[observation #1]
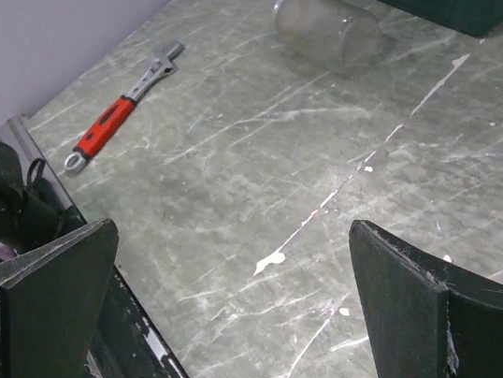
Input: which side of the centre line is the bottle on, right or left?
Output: Right.
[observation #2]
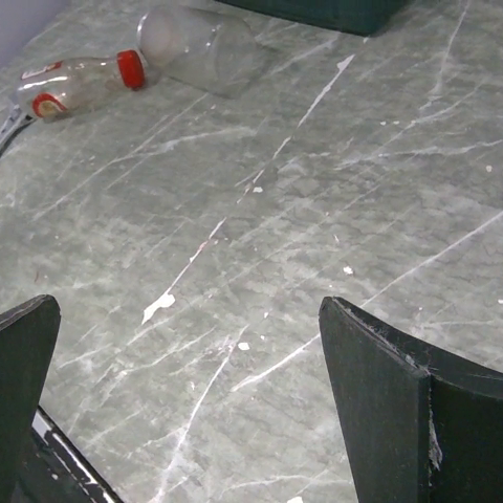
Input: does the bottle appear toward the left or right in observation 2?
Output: Left.
